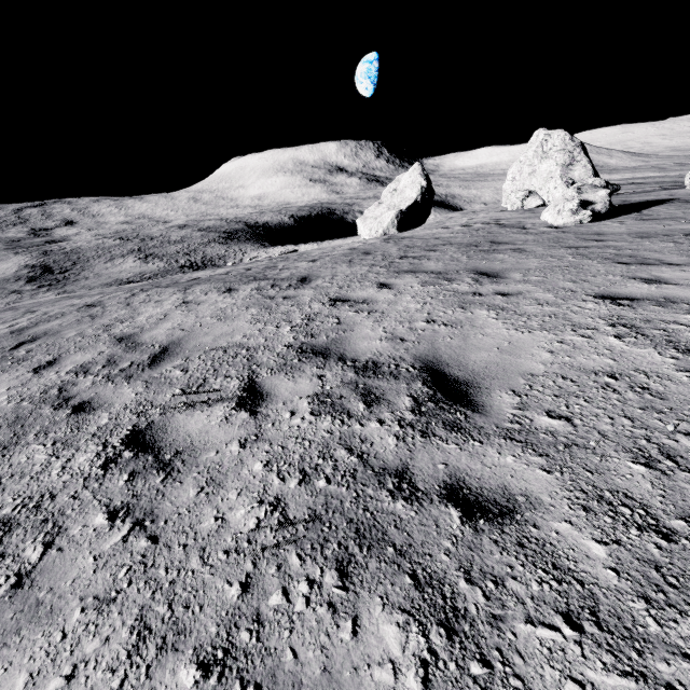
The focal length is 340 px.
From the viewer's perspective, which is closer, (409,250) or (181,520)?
(181,520)

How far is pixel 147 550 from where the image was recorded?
2.04 metres

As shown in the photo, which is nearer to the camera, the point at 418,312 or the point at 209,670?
the point at 209,670

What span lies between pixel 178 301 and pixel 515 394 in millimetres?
8063

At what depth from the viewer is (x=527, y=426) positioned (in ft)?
8.50

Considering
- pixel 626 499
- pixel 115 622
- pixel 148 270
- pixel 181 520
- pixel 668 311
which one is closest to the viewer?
pixel 115 622

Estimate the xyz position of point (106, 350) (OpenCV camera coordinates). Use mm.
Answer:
(-3918, 97, 5660)

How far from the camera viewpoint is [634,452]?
222 cm

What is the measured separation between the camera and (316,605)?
164cm

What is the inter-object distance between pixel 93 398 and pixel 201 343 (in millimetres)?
1629

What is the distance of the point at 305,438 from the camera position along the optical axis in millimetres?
2822

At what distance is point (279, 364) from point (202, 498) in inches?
80.4

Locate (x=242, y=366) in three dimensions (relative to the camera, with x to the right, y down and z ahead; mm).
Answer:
(-1299, 265, 4352)

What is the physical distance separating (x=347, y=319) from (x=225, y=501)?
3.50 m

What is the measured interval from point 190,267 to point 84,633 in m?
71.4

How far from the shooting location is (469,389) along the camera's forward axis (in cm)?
315

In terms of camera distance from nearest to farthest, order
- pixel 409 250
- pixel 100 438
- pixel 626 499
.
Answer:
pixel 626 499, pixel 100 438, pixel 409 250

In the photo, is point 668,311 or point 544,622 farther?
point 668,311

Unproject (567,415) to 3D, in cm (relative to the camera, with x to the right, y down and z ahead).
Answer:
(170, 54, 264)

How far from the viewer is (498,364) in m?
3.48

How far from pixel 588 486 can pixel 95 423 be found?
13.9 feet

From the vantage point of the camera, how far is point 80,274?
6688cm

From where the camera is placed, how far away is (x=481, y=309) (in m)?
4.91
